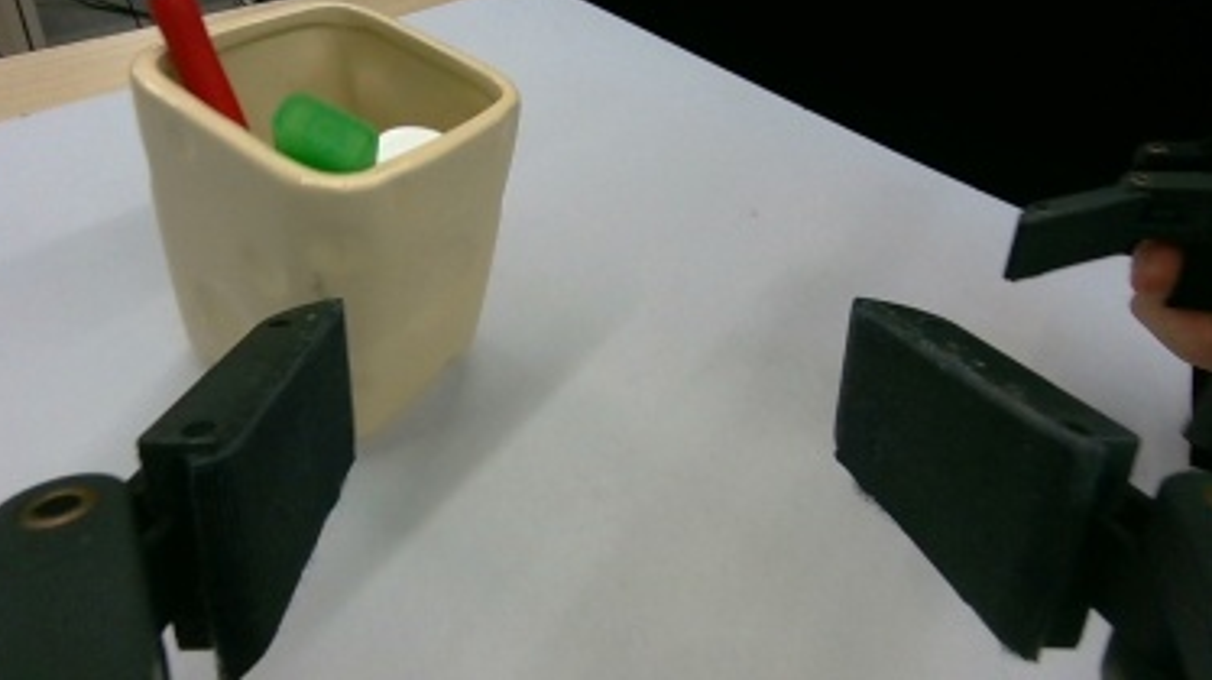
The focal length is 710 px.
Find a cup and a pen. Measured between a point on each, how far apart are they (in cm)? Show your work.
Cup: pixel (286, 234), depth: about 16.8 cm
Pen: pixel (176, 8), depth: about 17.3 cm
Difference in the image plane: about 6.4 cm
Depth difference = 17.3 - 16.8 = 0.5 cm
Straight-line distance = sqrt(difference in the image plane^2 + depth difference^2) = sqrt(6.4^2 + 0.5^2) = 6.4 cm
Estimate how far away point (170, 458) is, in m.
0.063
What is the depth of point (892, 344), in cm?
8.7
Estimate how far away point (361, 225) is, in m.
0.166
